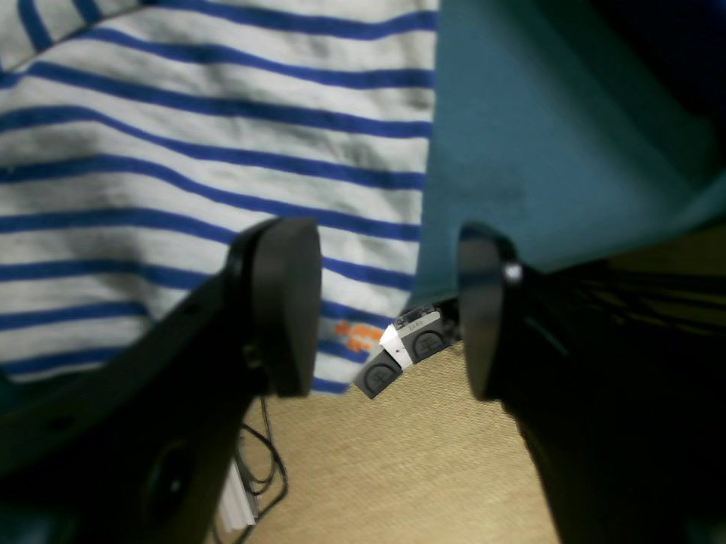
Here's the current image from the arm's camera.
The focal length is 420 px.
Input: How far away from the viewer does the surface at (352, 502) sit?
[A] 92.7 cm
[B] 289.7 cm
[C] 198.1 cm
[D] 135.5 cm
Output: A
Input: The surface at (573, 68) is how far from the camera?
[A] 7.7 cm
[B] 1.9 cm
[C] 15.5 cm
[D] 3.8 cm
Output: C
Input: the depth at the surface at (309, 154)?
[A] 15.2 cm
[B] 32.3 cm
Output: A
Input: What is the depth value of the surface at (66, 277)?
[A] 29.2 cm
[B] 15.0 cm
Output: B
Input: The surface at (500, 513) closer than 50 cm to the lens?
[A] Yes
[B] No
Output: B
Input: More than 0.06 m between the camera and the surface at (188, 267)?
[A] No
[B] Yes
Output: B
